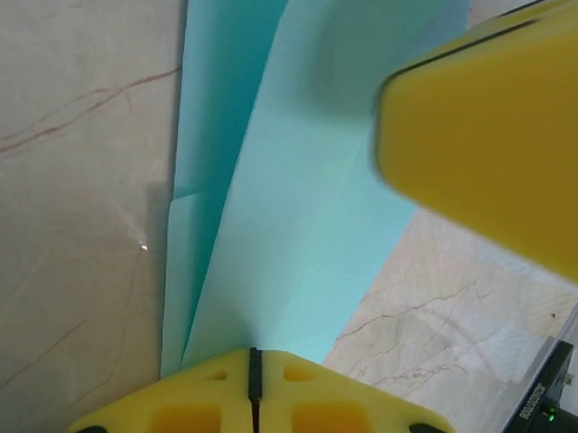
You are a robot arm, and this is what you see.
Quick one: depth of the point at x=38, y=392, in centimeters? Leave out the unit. 6.1
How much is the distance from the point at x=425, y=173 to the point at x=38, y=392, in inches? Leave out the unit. 2.3
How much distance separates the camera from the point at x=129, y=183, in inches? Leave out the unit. 2.5
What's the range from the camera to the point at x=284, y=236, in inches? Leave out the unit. 3.7
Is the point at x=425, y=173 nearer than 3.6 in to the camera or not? yes
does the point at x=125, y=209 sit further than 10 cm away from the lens no
